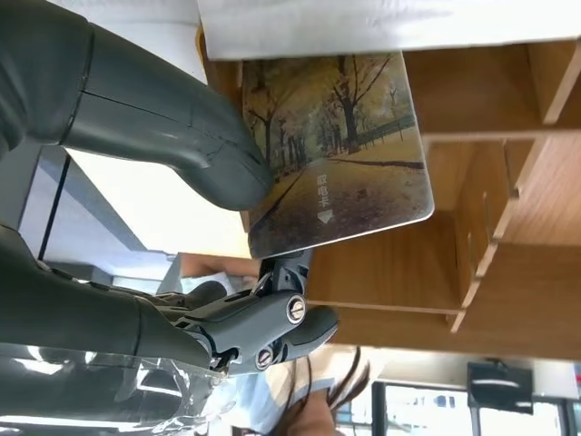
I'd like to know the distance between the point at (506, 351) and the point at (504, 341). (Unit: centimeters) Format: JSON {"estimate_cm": 0.6}
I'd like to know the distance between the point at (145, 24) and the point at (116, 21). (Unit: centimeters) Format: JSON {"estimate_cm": 1.1}
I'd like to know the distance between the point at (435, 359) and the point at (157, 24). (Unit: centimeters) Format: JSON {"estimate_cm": 292.3}
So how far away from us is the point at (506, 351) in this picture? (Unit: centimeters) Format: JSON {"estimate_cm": 23.2}
